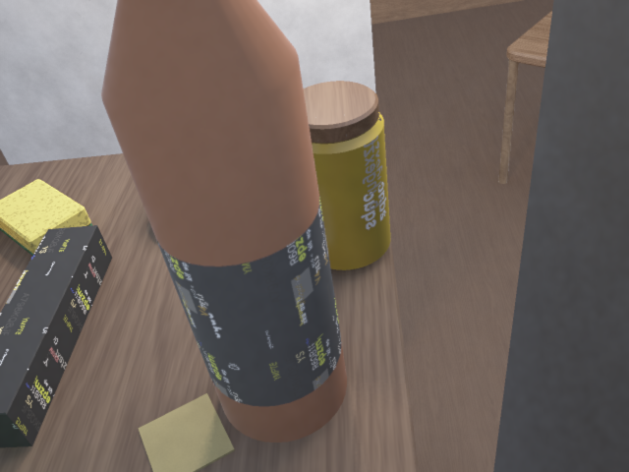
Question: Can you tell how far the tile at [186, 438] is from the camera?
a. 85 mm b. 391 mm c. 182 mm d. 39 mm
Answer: b. 391 mm

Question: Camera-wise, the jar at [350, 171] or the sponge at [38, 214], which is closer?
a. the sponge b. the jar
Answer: b. the jar

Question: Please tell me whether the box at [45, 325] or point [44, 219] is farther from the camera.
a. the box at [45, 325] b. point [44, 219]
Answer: b. point [44, 219]

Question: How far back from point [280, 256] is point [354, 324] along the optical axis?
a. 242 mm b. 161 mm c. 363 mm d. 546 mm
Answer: b. 161 mm

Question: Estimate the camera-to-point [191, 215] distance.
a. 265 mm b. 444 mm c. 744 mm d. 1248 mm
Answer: a. 265 mm

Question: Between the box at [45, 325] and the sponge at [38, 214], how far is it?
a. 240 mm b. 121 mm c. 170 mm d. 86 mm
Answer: c. 170 mm

